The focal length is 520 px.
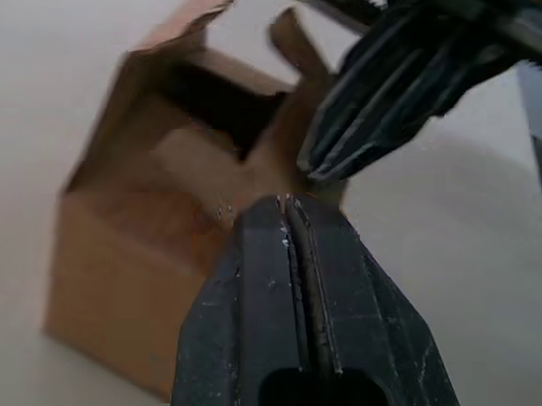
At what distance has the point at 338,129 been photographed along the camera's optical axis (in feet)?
0.453

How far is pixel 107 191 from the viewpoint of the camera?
127 millimetres

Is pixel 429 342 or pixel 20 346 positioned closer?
pixel 429 342

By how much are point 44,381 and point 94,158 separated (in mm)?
72

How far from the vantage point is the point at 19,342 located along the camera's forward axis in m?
0.157

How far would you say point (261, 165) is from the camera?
5.21 inches

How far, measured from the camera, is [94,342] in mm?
157

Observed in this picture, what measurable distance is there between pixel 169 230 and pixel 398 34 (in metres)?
0.089

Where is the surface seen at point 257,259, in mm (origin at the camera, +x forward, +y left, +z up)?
(71, 2, -8)

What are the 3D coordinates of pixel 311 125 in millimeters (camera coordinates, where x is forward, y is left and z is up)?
(142, -11, 21)

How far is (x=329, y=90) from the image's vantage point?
0.146 metres

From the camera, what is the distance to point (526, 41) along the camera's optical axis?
160 mm

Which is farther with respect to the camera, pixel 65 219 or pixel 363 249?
pixel 65 219

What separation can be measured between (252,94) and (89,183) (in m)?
0.057

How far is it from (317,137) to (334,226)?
0.200 ft

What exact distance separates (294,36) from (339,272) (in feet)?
0.295

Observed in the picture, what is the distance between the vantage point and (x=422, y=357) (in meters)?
0.065

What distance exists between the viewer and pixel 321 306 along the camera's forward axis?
65 millimetres

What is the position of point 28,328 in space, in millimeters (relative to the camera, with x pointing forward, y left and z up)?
(161, 77, -40)

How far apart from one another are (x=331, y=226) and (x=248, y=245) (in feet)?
0.046

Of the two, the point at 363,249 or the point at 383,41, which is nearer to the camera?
the point at 363,249
